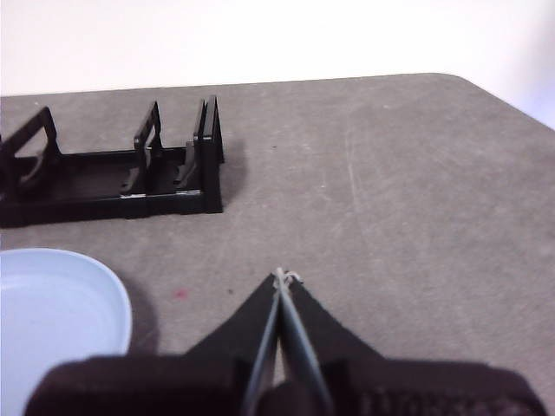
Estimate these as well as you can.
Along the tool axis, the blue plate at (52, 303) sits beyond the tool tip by 0.122 m.
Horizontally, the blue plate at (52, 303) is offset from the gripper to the left.
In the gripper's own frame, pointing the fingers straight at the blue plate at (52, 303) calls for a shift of 0.166 m left and 0.094 m down.
